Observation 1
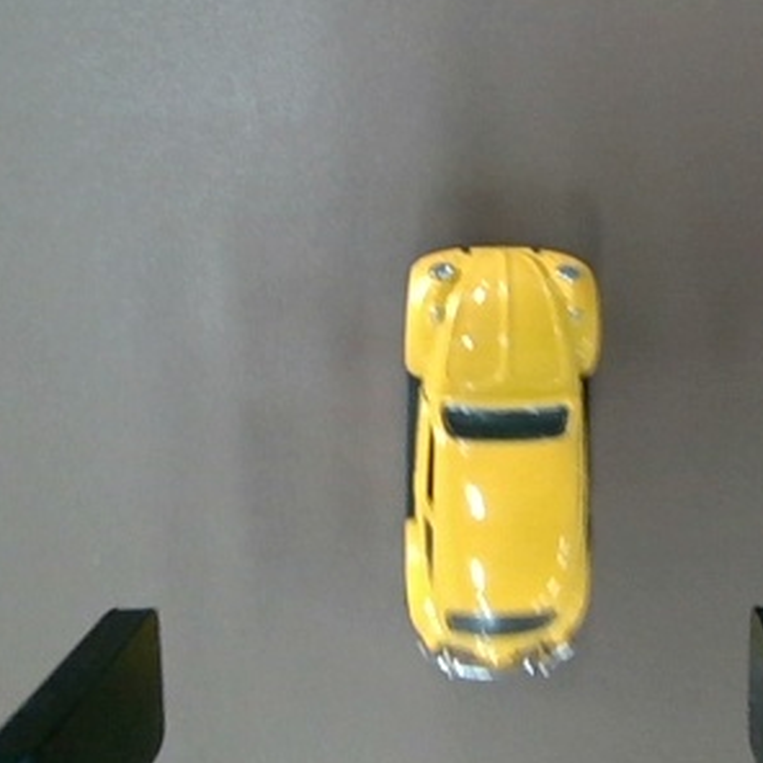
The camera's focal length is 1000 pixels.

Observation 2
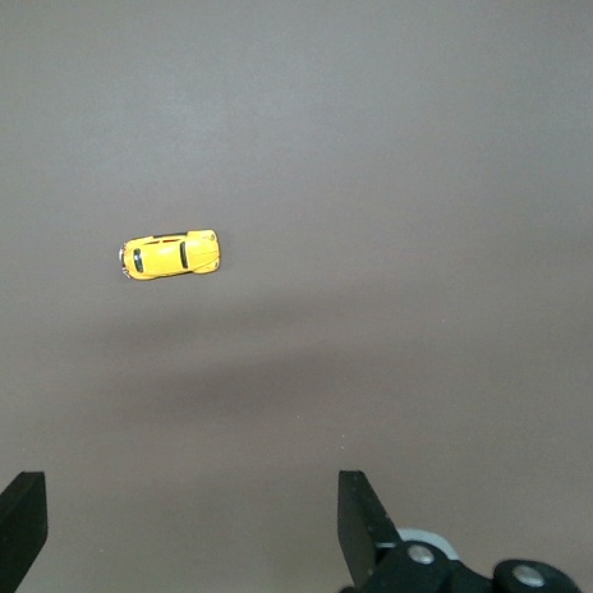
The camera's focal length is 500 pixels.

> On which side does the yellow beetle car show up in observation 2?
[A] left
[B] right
[A] left
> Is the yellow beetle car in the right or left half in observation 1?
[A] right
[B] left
[A] right
